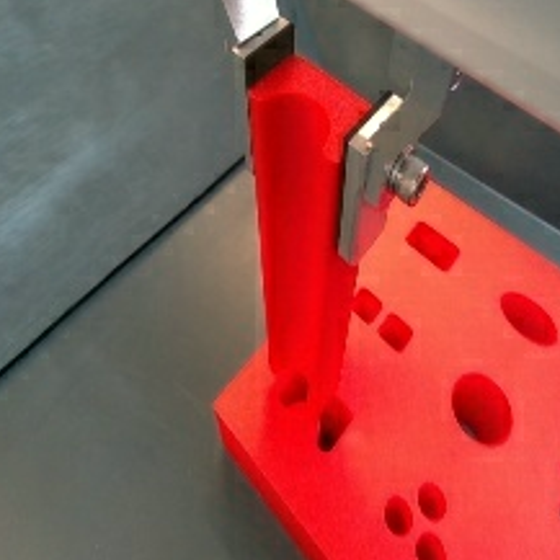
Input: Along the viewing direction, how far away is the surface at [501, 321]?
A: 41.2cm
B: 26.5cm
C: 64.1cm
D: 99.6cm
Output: B: 26.5cm
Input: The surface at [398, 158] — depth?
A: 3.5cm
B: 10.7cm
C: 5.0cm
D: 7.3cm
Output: B: 10.7cm
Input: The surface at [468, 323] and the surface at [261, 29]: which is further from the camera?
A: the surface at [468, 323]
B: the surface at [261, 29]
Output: A: the surface at [468, 323]
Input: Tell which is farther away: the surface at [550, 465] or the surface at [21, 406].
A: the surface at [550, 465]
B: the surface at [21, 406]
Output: B: the surface at [21, 406]
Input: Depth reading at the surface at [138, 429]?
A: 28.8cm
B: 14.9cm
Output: A: 28.8cm
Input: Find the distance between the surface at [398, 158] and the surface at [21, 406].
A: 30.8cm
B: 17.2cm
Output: A: 30.8cm
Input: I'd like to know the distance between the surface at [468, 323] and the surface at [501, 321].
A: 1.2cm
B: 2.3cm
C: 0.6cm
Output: B: 2.3cm
